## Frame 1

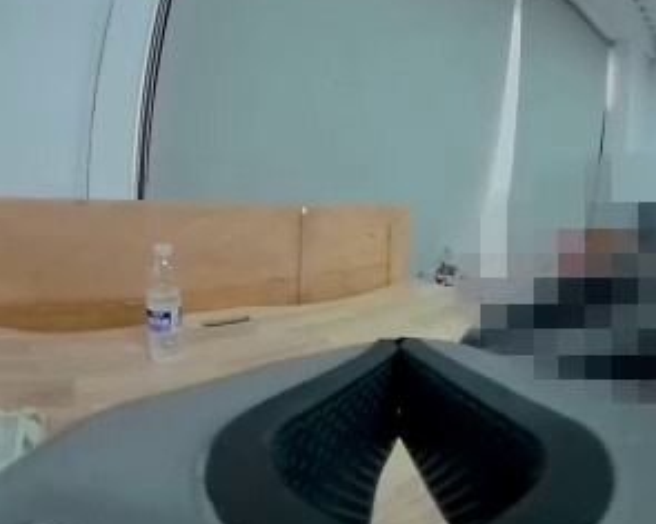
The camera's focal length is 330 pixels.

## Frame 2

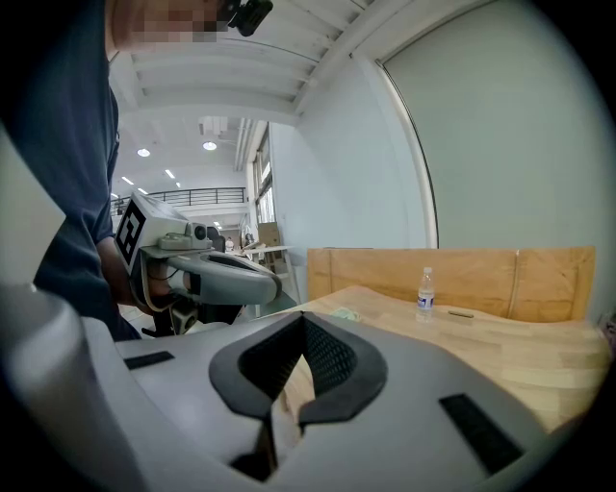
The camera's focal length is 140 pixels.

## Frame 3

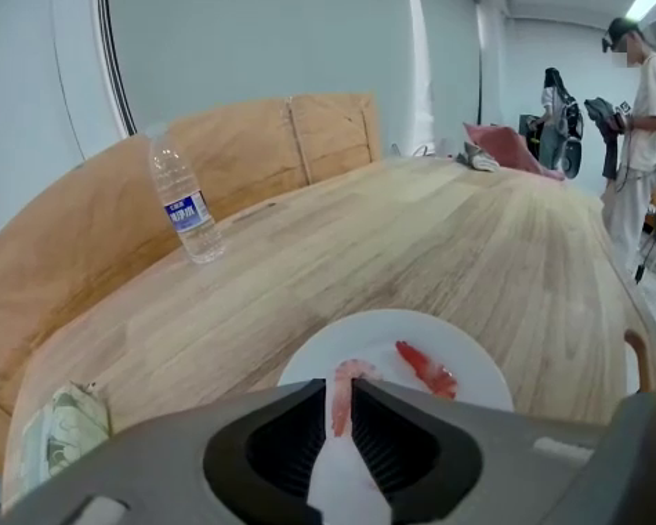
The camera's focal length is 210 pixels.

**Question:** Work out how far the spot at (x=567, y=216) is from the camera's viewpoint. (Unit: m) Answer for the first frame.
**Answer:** 2.51 m.

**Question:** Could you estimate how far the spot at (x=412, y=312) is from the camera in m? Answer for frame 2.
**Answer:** 0.56 m.

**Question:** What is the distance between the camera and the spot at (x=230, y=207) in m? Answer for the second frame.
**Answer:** 5.56 m.

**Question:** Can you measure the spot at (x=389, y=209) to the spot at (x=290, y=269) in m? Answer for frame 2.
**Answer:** 1.26 m.

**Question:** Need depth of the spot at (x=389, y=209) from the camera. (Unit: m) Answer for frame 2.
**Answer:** 0.84 m.

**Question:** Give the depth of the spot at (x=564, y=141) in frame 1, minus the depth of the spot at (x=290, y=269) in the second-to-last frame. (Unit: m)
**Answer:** 0.42 m.

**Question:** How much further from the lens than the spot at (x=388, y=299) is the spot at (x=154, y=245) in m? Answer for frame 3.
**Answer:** 0.24 m.

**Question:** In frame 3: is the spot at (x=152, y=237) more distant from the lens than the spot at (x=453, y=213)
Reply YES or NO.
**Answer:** YES.

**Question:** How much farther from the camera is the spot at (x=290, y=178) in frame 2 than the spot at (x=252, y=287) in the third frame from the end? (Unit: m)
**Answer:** 1.14 m.

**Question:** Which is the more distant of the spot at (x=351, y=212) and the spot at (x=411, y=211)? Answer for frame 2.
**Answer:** The spot at (x=351, y=212).

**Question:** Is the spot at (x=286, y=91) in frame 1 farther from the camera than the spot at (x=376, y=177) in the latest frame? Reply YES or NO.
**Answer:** YES.

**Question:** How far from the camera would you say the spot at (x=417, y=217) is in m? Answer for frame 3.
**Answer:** 0.33 m.

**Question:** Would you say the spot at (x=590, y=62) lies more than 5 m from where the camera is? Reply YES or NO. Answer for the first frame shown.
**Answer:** NO.

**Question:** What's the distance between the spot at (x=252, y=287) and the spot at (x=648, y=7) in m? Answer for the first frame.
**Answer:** 4.36 m.

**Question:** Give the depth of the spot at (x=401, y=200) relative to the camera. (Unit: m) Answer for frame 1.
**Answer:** 1.49 m.

